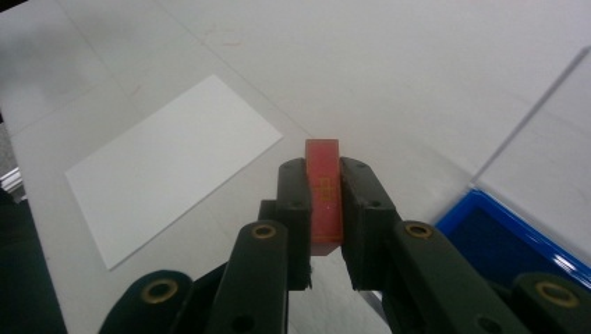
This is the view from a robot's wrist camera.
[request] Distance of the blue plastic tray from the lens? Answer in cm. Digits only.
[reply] 15.7
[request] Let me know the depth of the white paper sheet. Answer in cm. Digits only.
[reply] 22.9
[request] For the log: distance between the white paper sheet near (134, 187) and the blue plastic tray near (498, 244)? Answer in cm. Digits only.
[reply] 24.0
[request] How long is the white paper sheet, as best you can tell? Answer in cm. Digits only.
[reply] 14.9
